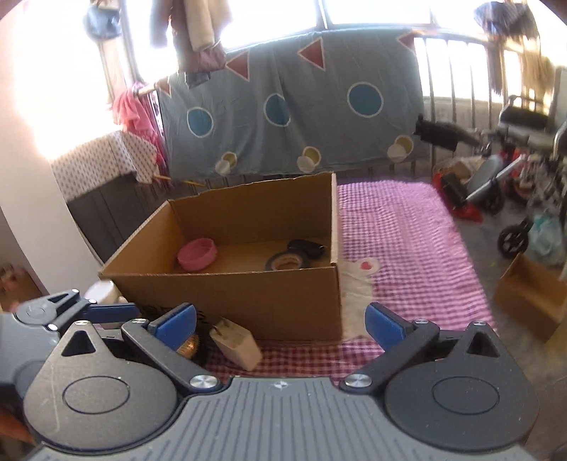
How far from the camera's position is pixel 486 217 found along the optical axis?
1.033 m

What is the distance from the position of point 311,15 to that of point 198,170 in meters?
1.262

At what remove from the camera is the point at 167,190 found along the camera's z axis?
1.820 metres

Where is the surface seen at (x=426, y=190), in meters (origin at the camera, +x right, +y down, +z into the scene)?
(0.300, -0.108, 0.483)

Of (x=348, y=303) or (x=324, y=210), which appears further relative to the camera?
(x=324, y=210)

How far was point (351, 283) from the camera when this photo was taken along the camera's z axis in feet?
1.096

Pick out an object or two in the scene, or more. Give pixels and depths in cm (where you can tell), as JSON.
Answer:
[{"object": "round pink plastic dish", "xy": [197, 254], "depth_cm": 45.4}, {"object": "pink-and-white checked bedspread", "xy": [397, 227], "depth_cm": 40.6}, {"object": "wheelchair", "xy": [525, 149]}, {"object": "brown cardboard box", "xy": [248, 298], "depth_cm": 24.3}]

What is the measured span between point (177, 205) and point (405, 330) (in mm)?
440

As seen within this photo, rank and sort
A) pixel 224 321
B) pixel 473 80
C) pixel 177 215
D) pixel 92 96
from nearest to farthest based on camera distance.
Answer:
pixel 224 321 < pixel 177 215 < pixel 473 80 < pixel 92 96

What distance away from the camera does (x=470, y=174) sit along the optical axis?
43.21 inches

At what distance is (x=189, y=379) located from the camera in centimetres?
5.7

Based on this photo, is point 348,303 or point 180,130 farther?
point 180,130

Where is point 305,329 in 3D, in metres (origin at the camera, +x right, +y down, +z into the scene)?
(0.024, 0.087, 0.257)

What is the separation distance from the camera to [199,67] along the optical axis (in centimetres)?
97.0

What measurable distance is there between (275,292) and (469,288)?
0.241m

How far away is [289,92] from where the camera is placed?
1.329 metres

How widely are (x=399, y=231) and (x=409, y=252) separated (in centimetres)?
5.5

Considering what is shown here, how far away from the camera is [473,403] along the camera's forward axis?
41 mm
